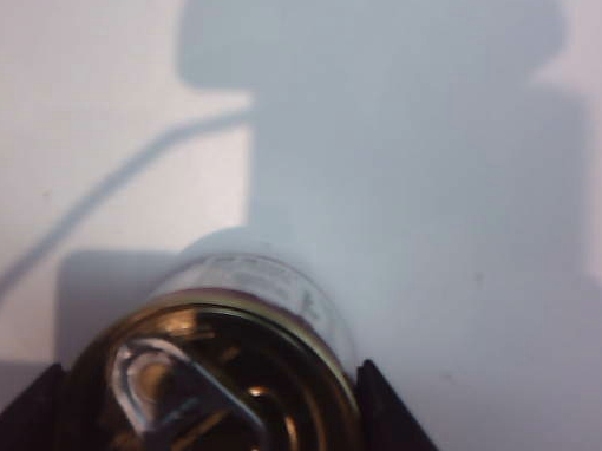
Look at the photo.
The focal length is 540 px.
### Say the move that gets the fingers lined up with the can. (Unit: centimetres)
0.2 centimetres right, 0.5 centimetres up.

